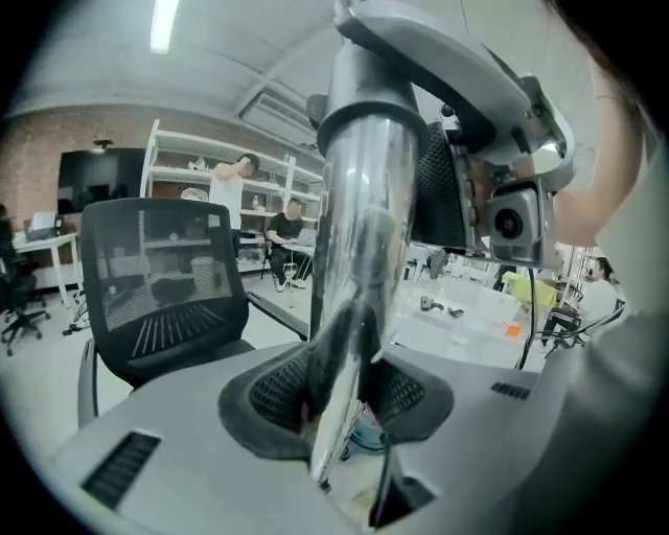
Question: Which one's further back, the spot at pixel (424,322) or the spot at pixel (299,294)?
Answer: Of the spot at pixel (424,322) and the spot at pixel (299,294), the more distant from the viewpoint is the spot at pixel (299,294).

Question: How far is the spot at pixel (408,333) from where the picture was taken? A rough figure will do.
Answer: Measured from the camera, the spot at pixel (408,333) is 1.3 metres away.

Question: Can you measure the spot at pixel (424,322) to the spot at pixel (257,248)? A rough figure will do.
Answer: The distance separating the spot at pixel (424,322) and the spot at pixel (257,248) is roughly 2.9 metres.

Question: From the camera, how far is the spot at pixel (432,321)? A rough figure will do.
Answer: The estimated depth of the spot at pixel (432,321) from the camera is 1.2 metres.

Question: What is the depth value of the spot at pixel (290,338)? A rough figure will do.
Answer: The scene depth at the spot at pixel (290,338) is 1.3 metres.

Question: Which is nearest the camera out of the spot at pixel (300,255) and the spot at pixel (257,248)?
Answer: Of the two, the spot at pixel (300,255) and the spot at pixel (257,248), the one nearest the camera is the spot at pixel (300,255).

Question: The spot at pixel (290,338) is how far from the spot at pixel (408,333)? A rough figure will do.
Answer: A string stretched from the spot at pixel (408,333) to the spot at pixel (290,338) would measure 1.1 metres.

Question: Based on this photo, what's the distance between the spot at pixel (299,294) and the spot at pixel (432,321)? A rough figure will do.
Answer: In the real scene, the spot at pixel (299,294) and the spot at pixel (432,321) are separated by 1.7 metres, point to point.

